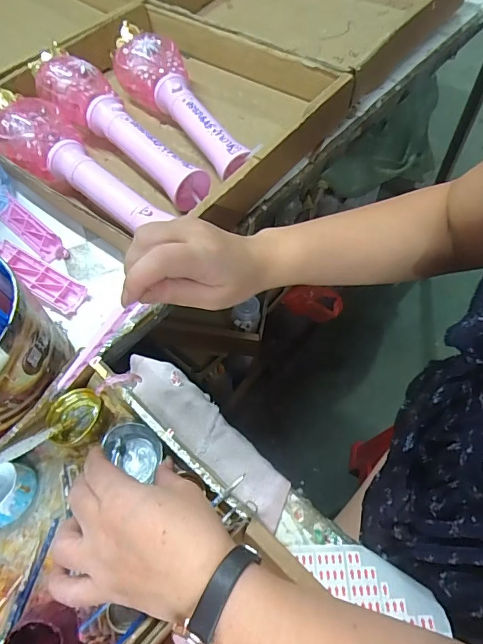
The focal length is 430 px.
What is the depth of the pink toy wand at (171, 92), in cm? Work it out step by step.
Endpoints: (118, 37), (245, 163)
Actual size ≈ 22.8 cm
Size in the image = √((245 − 118)² + (163 − 37)²) = 179 px
Depth = focal length × actual size ÷ size in the image = 430 × 22.8 ÷ 179 = 54.8 cm
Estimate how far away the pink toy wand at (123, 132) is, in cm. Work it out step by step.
Endpoints: (40, 58), (207, 196)
Actual size ≈ 26.6 cm
Size in the image = √((207 − 40)² + (196 − 58)²) = 217 px
Depth = focal length × actual size ÷ size in the image = 430 × 26.6 ÷ 217 = 52.7 cm
